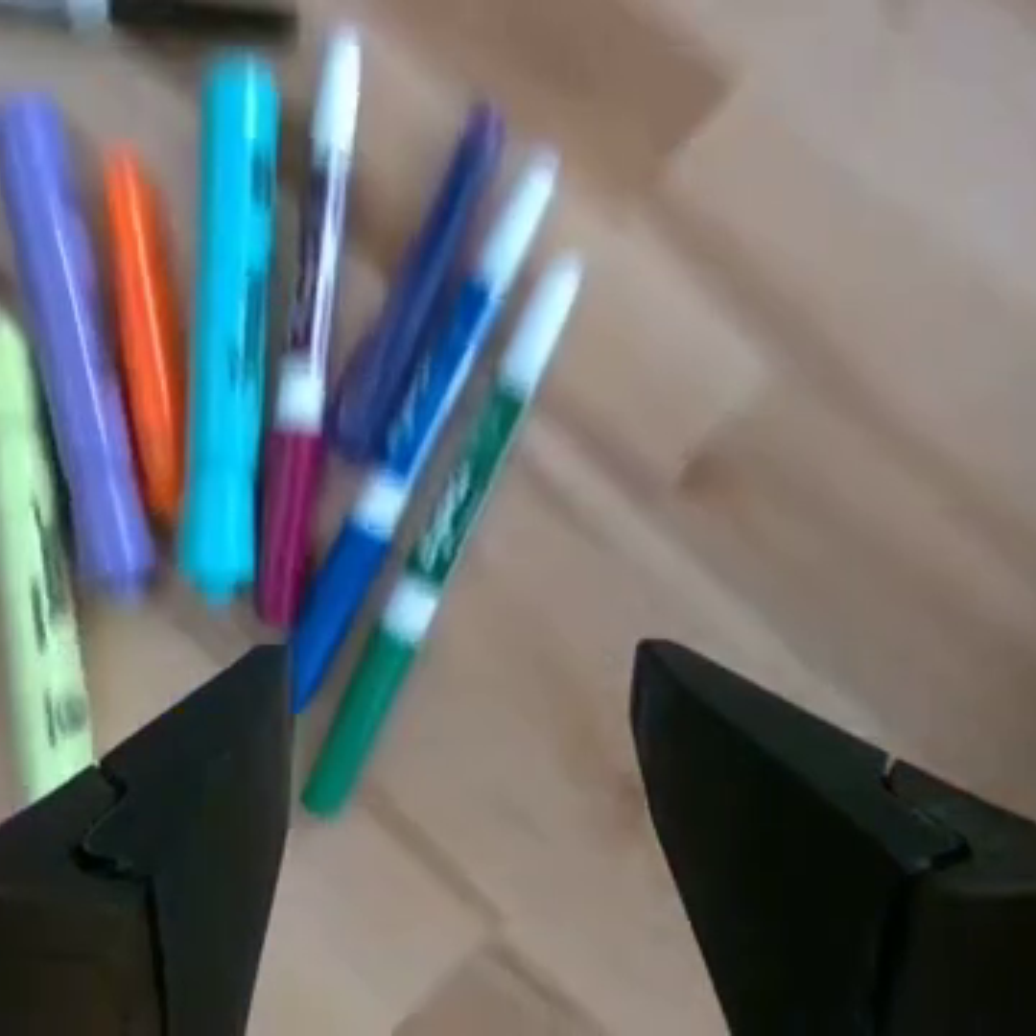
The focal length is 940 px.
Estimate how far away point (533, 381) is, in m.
0.211
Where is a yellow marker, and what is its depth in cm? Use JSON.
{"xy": [53, 718], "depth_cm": 21.7}
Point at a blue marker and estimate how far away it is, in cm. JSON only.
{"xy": [358, 551], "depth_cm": 21.3}
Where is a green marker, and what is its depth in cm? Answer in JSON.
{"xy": [435, 556], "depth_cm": 21.3}
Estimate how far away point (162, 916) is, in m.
0.062
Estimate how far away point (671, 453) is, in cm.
21.1
